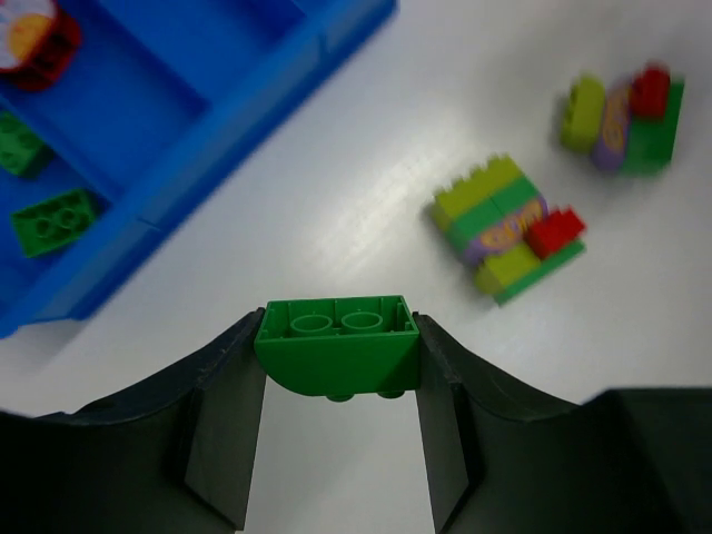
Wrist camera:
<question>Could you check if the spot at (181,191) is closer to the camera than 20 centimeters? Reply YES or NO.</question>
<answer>NO</answer>
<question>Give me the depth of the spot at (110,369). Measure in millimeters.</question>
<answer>301 millimeters</answer>
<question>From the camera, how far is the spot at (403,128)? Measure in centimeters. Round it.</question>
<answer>33 centimeters</answer>
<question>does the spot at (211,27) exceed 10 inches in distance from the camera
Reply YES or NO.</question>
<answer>YES</answer>
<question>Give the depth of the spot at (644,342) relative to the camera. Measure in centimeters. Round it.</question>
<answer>34 centimeters</answer>
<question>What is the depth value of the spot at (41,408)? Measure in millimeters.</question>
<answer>294 millimeters</answer>
